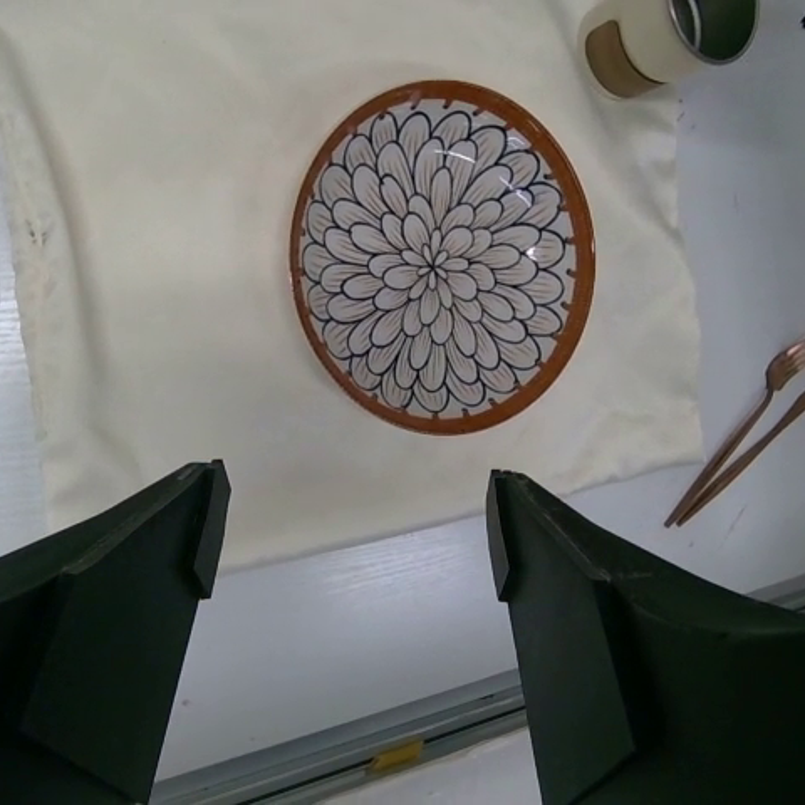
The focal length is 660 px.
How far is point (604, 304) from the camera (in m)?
0.473
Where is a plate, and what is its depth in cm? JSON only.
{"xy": [443, 244], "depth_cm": 41.3}
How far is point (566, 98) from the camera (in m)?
0.442
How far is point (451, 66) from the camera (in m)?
0.408
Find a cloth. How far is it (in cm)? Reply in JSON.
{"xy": [165, 124], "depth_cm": 34.6}
